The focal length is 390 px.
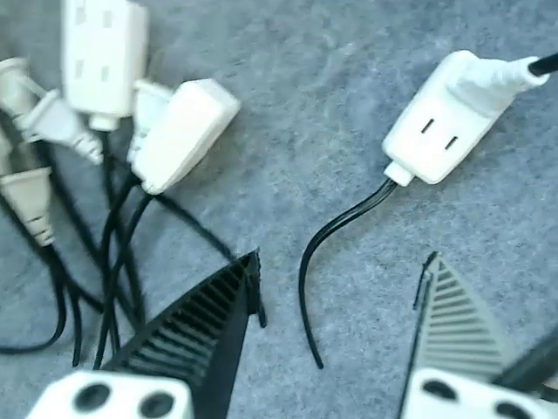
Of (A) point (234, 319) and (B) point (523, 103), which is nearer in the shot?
(A) point (234, 319)

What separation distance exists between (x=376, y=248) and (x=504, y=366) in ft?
0.413

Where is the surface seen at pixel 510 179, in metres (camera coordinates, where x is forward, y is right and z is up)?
(0.190, 0.110, 0.015)

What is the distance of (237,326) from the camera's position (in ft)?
0.367

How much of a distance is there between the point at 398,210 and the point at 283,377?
0.389ft

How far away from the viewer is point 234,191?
21.8cm

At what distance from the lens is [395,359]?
217mm

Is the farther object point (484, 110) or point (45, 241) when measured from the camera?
point (45, 241)

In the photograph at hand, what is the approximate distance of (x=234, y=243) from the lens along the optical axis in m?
0.224

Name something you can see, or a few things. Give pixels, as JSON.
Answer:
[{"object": "black cord", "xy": [332, 226]}]

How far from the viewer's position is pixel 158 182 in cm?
18.5

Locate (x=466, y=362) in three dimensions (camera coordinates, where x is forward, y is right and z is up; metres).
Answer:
(0.083, 0.039, -0.032)

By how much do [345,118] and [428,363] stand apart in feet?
0.465

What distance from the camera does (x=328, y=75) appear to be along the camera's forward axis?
7.79 inches

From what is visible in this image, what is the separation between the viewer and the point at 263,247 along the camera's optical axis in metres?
0.221

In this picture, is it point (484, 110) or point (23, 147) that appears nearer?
point (484, 110)

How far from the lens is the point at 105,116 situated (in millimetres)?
192

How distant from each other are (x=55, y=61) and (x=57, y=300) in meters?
0.138
